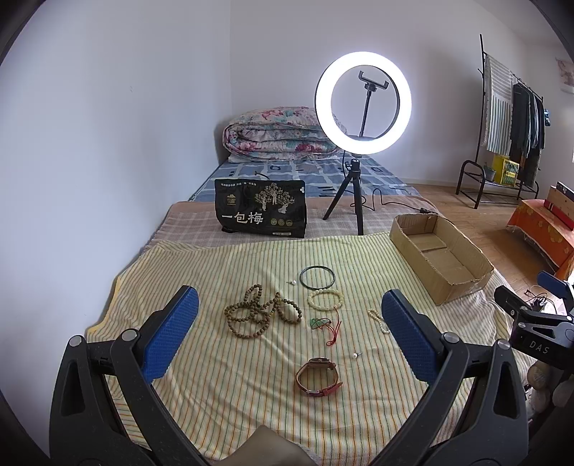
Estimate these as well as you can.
Input: Can you tell how far the point at (225, 407) is from the camera? Answer in a sentence.
Output: It's about 21.3cm away.
Input: Estimate how far from the lens the point at (371, 363) is. Tell me briefly.
Output: Somewhere near 26.8cm.
Input: Find the depth of the point at (250, 193). Tell me briefly.
Output: Around 54.1cm.
Input: Please report the distance between the lens and the point at (321, 152). Answer in a sentence.
Output: It's about 129.7cm away.
Input: camera to the point at (311, 106) distance pls
Answer in a sentence.
Output: It's about 152.4cm away.
Input: Tell me the distance from the camera to the point at (298, 369). Tell me briefly.
Output: Close to 27.3cm.
Input: Is the point at (331, 222) less than 40cm away from where the picture was taken? (Y/N)
Output: N
Input: How far is the point at (250, 193) to the point at (371, 363)? Tell me briefly.
Output: About 45.2cm, straight-line.
